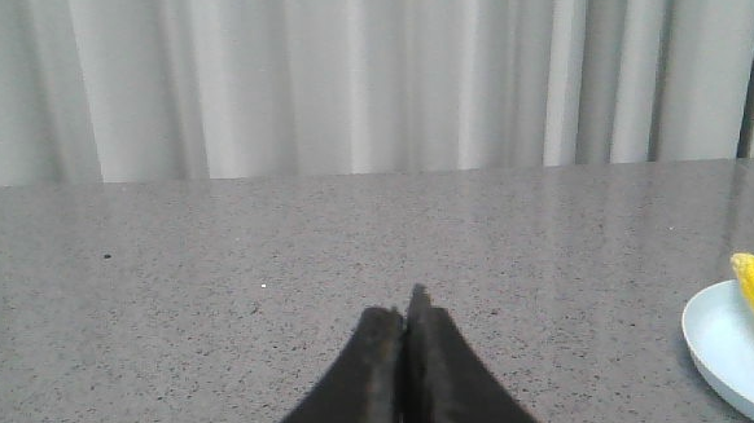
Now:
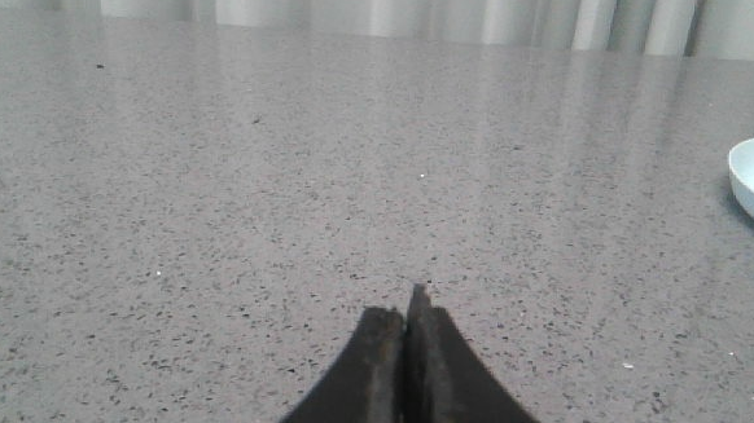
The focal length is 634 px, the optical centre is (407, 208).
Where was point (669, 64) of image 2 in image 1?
[634, 172]
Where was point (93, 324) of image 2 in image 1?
out of view
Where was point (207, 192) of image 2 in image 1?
[215, 414]
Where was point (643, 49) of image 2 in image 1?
[609, 158]
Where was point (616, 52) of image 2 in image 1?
[583, 165]
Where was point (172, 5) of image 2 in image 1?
[168, 167]
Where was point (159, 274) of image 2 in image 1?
out of view
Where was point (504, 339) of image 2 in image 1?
out of view
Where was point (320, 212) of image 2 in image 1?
out of view
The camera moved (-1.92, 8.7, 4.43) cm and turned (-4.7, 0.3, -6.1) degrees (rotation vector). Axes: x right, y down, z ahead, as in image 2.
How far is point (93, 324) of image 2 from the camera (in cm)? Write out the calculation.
Match in image 1: out of view, so can't triangulate
Depth by eye: about 23.7 cm
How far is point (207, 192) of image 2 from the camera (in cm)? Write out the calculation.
Match in image 1: (215, 414)
Lens distortion: small
Corrected for the turn = (215, 414) rotated by (4.7, -0.3, 6.1) degrees = (198, 337)
Shift in y = 337 - 192 = 145 px
Pixels from centre = 337 - 208 = 129 px
Depth = (focal length * move down - pixels from centre * move ahead) / shift = (634 * 8.7 - 129 * 4.43) / 145 = (5515.8 - 571.47) / 145 = 4944.33 / 145 = 34.1 cm
